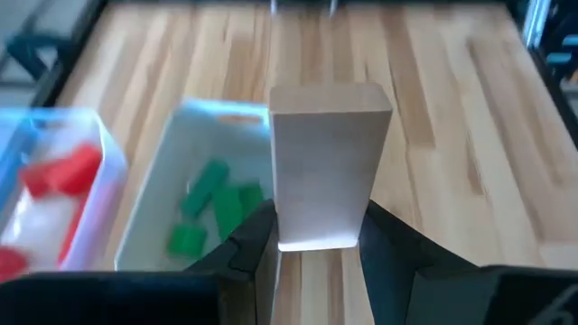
(1) distance from camera to the plain wood block at [330, 167]? I need it in centimetres. Tell me briefly.
Solution: 8.1 centimetres, roughly.
(2) I need to know which is nearer the camera, point [346, 267] or point [447, 23]. Tell me briefly.
Solution: I'd say point [346, 267].
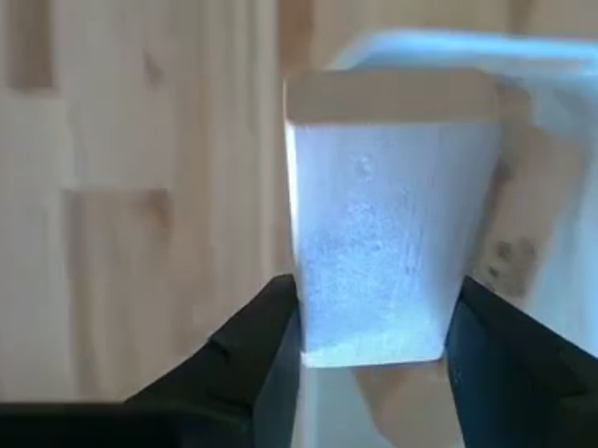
(3) distance from camera to the plain wood block at [372, 220]? I need it in centimetres. Tell me briefly.
Solution: 8.0 centimetres, roughly.
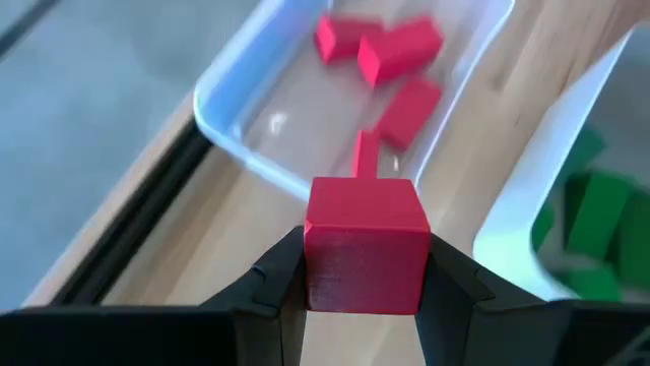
(4) distance from camera to the red cube at [363, 242]? I need it in centimetres. Tell me briefly.
Solution: 8.1 centimetres, roughly.
